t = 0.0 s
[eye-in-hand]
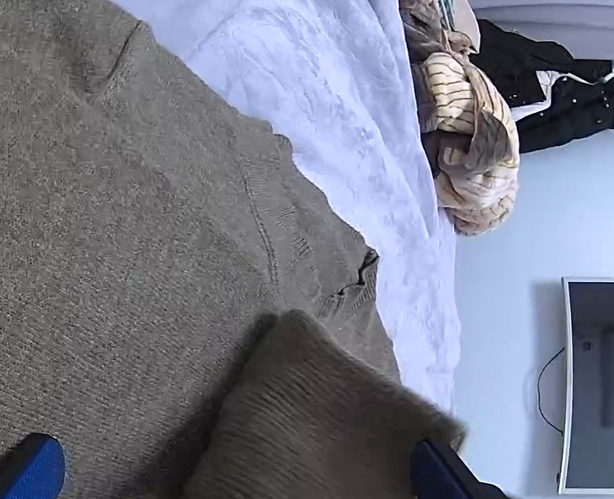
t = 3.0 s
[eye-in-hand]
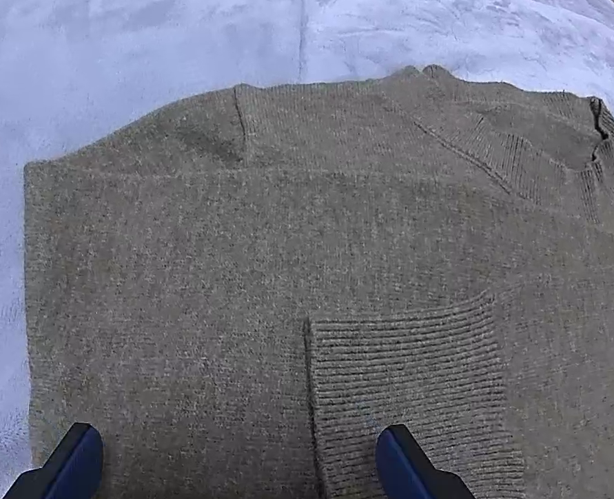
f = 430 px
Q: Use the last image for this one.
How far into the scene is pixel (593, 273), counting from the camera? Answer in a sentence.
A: The camera is 18.2 cm from pixel (593, 273).
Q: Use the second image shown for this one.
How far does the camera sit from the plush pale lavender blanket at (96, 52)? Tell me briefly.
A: 19.2 cm.
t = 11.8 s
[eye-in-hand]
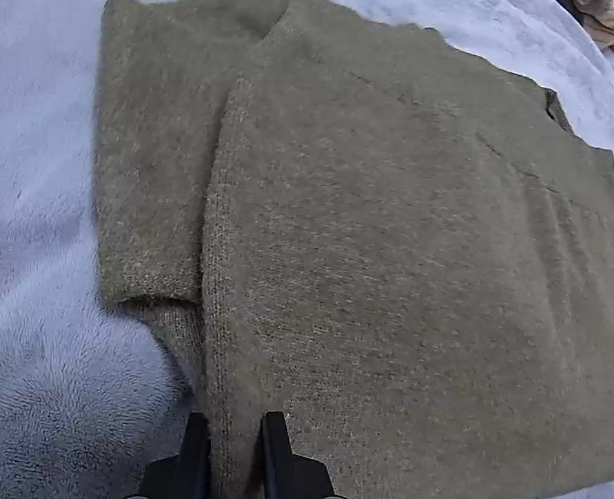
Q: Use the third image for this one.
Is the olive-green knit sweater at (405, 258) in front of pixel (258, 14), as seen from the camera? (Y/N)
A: Y
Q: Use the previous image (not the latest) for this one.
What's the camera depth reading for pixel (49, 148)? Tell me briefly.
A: Depth: 16.3 cm.
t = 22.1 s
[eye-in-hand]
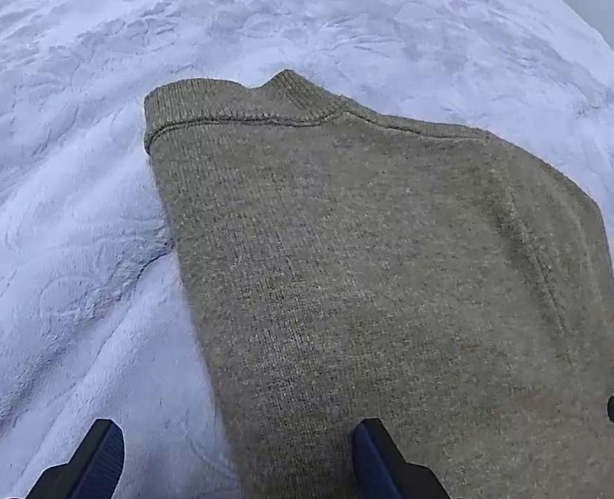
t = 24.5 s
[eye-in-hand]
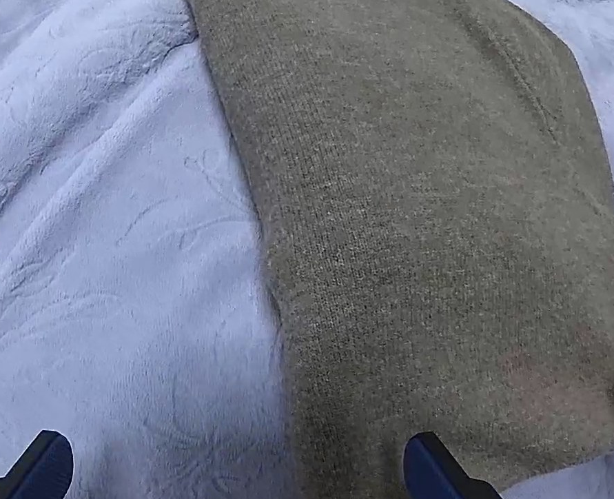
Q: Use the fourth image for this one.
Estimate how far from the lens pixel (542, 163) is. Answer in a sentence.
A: It's about 21.5 cm away.
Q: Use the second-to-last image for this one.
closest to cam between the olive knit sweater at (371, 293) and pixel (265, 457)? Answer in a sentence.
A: It's pixel (265, 457).
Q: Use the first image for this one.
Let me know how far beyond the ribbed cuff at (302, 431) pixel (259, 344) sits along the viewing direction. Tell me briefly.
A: Looks like 3.7 cm.
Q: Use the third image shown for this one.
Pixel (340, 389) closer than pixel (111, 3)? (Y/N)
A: Y
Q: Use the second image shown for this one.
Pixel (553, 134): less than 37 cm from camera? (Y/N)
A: Y
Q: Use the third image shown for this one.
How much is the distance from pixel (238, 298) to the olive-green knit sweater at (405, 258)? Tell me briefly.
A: Around 6.9 cm, point to point.
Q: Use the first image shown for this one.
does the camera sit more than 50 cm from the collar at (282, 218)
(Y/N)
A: N
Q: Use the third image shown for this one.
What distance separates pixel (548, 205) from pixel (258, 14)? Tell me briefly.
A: Best guess: 19.8 cm.
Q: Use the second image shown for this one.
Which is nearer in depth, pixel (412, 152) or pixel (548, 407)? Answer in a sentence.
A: Pixel (548, 407) is closer.
